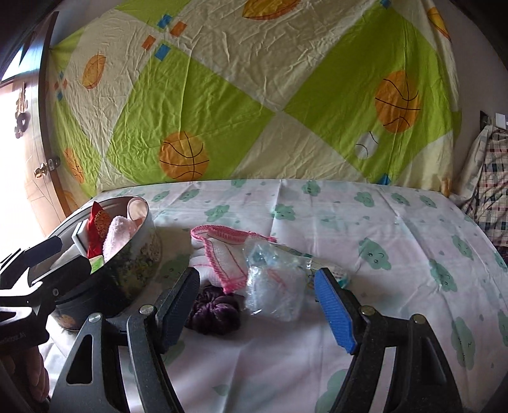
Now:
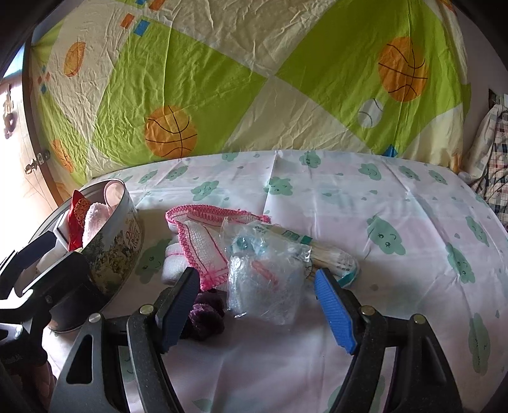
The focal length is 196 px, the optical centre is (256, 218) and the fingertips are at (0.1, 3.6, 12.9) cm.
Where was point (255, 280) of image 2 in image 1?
[270, 283]
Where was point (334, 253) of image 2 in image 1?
[329, 266]
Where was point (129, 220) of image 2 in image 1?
[152, 235]
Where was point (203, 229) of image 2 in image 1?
[224, 245]
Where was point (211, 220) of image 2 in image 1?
[227, 238]
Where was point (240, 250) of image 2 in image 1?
[255, 262]
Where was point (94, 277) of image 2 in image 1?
[120, 282]
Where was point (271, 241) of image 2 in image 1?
[281, 254]
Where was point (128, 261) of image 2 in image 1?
[149, 271]
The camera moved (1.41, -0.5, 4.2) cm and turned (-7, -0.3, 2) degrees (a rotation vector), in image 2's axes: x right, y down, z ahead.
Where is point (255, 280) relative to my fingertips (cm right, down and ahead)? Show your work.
Match in image 1: (270, 283)
Lens distortion: small
With the camera's turn undone = (270, 283) rotated by (7, 0.3, -2) degrees = (272, 257)
Disparity in y = 257 − 280 = -23 px
Pixels from centre = 257 − 218 = 39 px
Depth = (focal length × move down − pixels from centre × move ahead) / disparity = (196 × (-0.5) − 39 × 4.2) / (-23) = (-98 − 163.8) / (-23) = -261.8 / (-23) = 11.4 cm
Right of the camera = (x − centre x) × depth / focal length = (255 − 256) × 11.4 / 196 = -0.1 cm
Down from the camera = (y − centre y) × depth / focal length = (280 − 218) × 11.4 / 196 = 3.6 cm
Offset = (right, down, depth) − fingertips = (-0.1, 3.6, 11.4) − (0.1, 3.6, 12.9) = (-0.2, 0.0, -1.5) cm
If I closed now, would that point be between the fingertips? yes
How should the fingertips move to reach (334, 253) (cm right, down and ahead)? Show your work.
Match in image 1: (329, 266)
Lens distortion: too large to triangulate
Estimated depth ≈ 14.0 cm
Right of the camera ≈ 6.0 cm
Down from the camera ≈ 2.6 cm
Offset = (right, down, depth) − fingertips = (6.0, 2.6, 14.0) − (0.1, 3.6, 12.9) = (5.9, -1.0, 1.1) cm
If I closed now, would that point be between the fingertips? no
